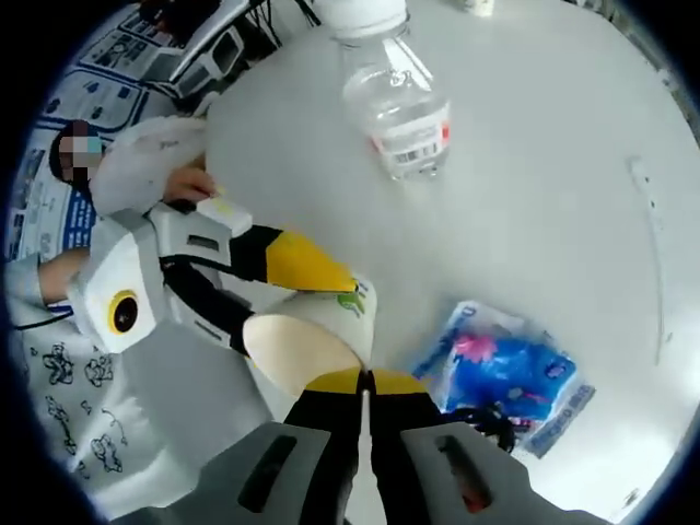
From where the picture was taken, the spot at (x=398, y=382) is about 9 cm away.
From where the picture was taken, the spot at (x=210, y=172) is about 30 cm away.
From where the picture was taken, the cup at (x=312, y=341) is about 11 cm away.
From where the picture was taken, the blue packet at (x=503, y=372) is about 15 cm away.
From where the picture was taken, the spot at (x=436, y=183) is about 20 cm away.
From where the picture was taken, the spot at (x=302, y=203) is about 24 cm away.
